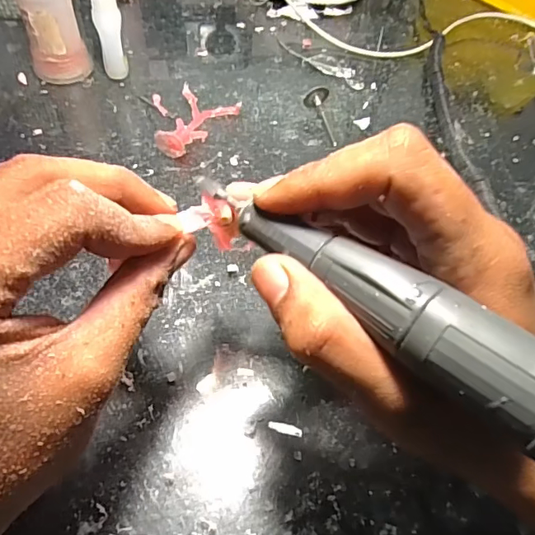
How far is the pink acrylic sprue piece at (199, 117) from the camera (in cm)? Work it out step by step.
Edges: (152, 103), (241, 103)
Real span ≈ 6.5 cm
Span in pixels = 241 − 152 = 89 px
Focal length ≈ 490 px
Distance from the camera = focal length × real span / span in pixels = 490 × 6.5 / 89 = 35.8 cm
